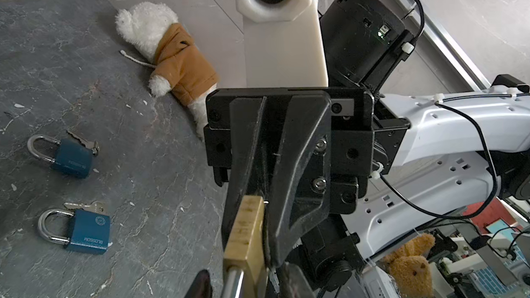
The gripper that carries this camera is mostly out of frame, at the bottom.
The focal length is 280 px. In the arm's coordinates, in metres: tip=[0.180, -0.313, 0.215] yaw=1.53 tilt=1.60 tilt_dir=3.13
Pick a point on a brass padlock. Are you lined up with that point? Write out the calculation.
Brass padlock: pixel (246, 238)
Where the gripper would land if it went straight down: (246, 290)
Error right in the picture: about -0.012 m
Error up in the picture: about 0.004 m
Picture right, in the arm's axes = (cos(yaw), sin(yaw)) = (cos(1.53), sin(1.53)) = (0.041, 0.999)
Picture up, in the arm's axes = (-sin(yaw), cos(yaw)) = (-0.999, 0.041)
Move = error right * picture right + error up * picture up = -0.012 * (0.041, 0.999) + 0.004 * (-0.999, 0.041) = (-0.004, -0.012) m
Target = tip + move = (0.180, -0.313) + (-0.004, -0.012) = (0.176, -0.325) m
Distance to move = sqrt((-0.004)^2 + (-0.012)^2) = 0.013 m
Lined up (within 0.02 m)? 0.013 < 0.02, so yes
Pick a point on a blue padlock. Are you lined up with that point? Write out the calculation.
Blue padlock: pixel (72, 163)
Where the gripper would land if it went straight down: (246, 290)
Error right in the picture: about -0.091 m
Error up in the picture: about 0.200 m
Picture right, in the arm's axes = (cos(yaw), sin(yaw)) = (cos(1.53), sin(1.53)) = (0.041, 0.999)
Picture up, in the arm's axes = (-sin(yaw), cos(yaw)) = (-0.999, 0.041)
Move = error right * picture right + error up * picture up = -0.091 * (0.041, 0.999) + 0.200 * (-0.999, 0.041) = (-0.204, -0.083) m
Target = tip + move = (0.180, -0.313) + (-0.204, -0.083) = (-0.024, -0.396) m
Distance to move = sqrt((-0.204)^2 + (-0.083)^2) = 0.220 m
Lined up (within 0.02 m)? 0.220 >= 0.02, so no
